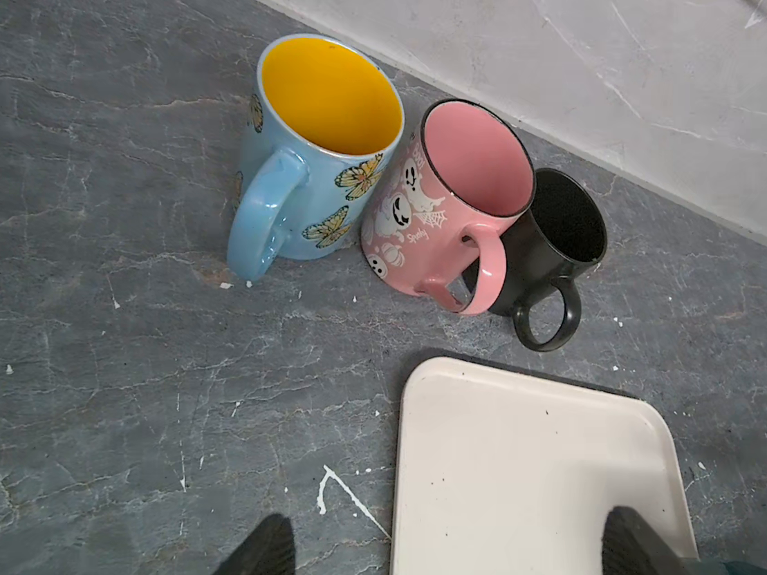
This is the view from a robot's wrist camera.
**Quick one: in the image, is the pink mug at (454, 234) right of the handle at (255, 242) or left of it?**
right

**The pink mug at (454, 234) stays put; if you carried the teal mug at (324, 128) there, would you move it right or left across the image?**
right

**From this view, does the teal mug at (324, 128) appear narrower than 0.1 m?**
yes

